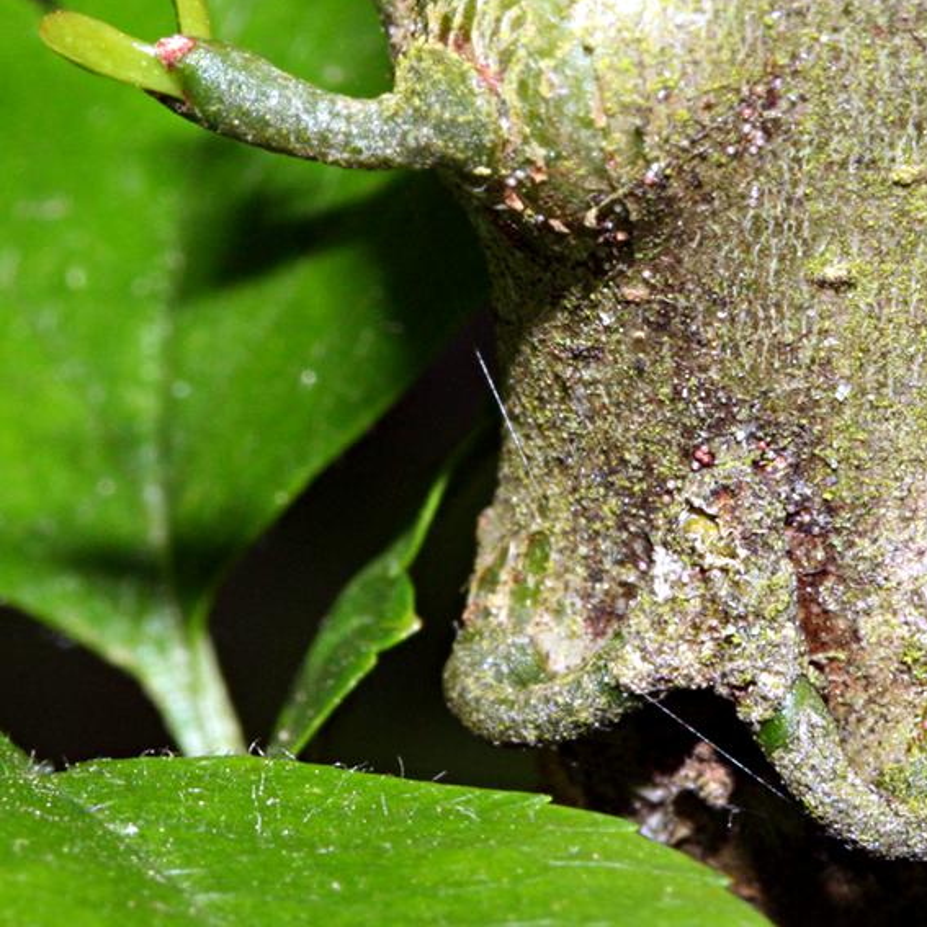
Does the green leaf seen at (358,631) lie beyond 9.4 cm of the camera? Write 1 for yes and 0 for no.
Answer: 1
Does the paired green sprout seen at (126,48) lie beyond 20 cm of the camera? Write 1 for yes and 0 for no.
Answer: 0
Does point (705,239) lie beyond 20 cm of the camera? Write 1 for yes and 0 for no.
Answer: 0
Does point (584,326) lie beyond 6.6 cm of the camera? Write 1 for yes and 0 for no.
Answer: 1
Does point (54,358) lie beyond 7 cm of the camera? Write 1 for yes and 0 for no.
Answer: 1
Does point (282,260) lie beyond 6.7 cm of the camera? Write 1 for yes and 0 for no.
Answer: 1
